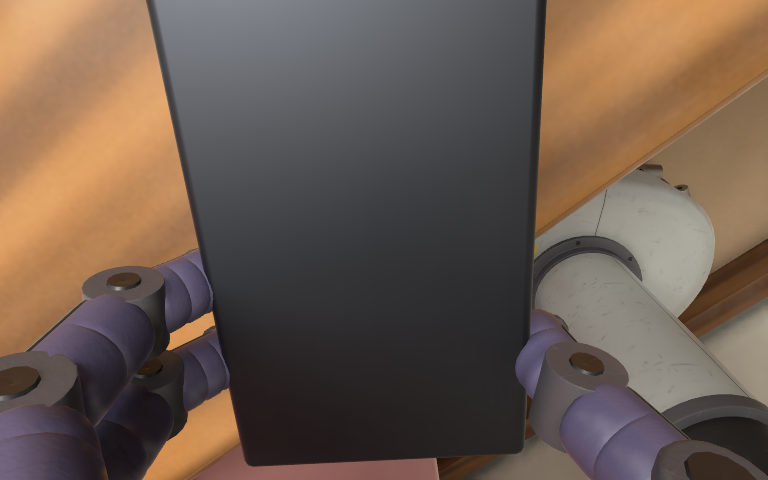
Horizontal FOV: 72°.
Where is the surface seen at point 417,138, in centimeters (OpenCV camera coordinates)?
(0.5, -1.4, 7.3)

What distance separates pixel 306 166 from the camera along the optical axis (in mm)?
75

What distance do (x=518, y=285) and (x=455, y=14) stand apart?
1.60 inches

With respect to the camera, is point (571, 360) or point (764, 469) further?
point (764, 469)

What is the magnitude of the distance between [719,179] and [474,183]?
114.0 cm

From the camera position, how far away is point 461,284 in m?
0.082

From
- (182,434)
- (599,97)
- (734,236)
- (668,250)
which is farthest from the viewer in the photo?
(734,236)

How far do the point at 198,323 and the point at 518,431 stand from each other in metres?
0.156

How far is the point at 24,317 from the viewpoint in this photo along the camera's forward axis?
0.210 m

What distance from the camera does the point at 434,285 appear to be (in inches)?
3.22

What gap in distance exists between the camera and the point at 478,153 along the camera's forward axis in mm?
74

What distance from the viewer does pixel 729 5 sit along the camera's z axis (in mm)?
169

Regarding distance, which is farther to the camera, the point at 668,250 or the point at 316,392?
the point at 668,250

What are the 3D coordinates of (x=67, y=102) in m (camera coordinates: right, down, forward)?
(-0.107, -0.047, 0.177)

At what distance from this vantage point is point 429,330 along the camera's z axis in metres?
0.085

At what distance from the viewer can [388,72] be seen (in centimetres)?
7.0

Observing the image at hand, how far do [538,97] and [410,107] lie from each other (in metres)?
0.017

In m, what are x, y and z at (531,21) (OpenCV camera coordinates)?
(0.019, -0.028, 0.067)

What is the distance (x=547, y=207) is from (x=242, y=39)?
0.497 ft

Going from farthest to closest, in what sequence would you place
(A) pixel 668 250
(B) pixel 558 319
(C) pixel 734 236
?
1. (C) pixel 734 236
2. (A) pixel 668 250
3. (B) pixel 558 319

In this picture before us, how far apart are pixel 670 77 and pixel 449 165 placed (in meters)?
0.143

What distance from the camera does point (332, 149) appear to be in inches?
2.90
